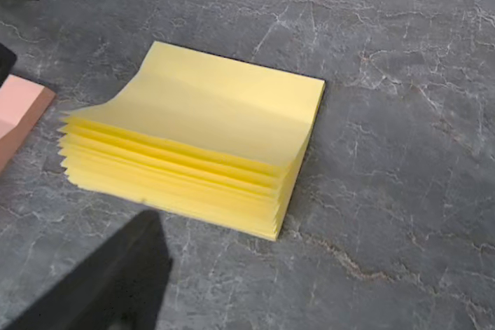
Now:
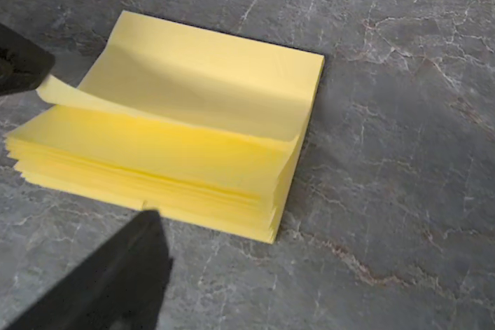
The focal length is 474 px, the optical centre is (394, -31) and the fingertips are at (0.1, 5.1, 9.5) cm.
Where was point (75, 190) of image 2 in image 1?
[108, 192]
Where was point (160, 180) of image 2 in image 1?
[180, 184]
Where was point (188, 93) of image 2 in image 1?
[205, 112]
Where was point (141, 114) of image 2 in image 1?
[163, 129]
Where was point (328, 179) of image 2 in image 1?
[324, 187]
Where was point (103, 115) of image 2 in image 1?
[130, 129]
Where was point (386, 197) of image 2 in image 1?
[376, 203]
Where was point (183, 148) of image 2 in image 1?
[199, 158]
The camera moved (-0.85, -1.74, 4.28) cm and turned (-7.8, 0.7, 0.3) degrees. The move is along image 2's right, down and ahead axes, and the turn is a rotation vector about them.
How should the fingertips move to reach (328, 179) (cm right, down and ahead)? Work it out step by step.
Same point in image 1: (324, 187)
Lens distortion: small
Corrected for the turn = (324, 187) rotated by (7.8, -0.7, -0.3) degrees = (323, 114)
Disparity in y = 114 - 179 = -65 px
Pixels from centre = 114 - (-31) = 145 px
Depth = (focal length * move down - pixels from centre * move ahead) / disparity = (474 * (-1.74) - 145 * 4.28) / (-65) = (-824.76 - 620.6) / (-65) = -1445.36 / (-65) = 22.2 cm
Right of the camera: about -3.2 cm
Down from the camera: about 9.3 cm
Offset = (right, down, depth) - fingertips = (-3.2, 9.3, 22.2) - (0.1, 5.1, 9.5) = (-3.3, 4.2, 12.7) cm
Would the fingertips close on that exact spot? no
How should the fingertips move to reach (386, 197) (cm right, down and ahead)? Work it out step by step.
Same point in image 1: (376, 203)
Lens distortion: small
Corrected for the turn = (376, 203) rotated by (7.8, -0.7, -0.3) degrees = (372, 128)
Disparity in y = 128 - 197 = -69 px
Pixels from centre = 128 - (-31) = 159 px
Depth = (focal length * move down - pixels from centre * move ahead) / disparity = (474 * (-1.74) - 159 * 4.28) / (-69) = (-824.76 - 680.52) / (-69) = -1505.28 / (-69) = 21.8 cm
Right of the camera: about -0.4 cm
Down from the camera: about 9.8 cm
Offset = (right, down, depth) - fingertips = (-0.4, 9.8, 21.8) - (0.1, 5.1, 9.5) = (-0.5, 4.7, 12.3) cm
Would the fingertips close on that exact spot? no
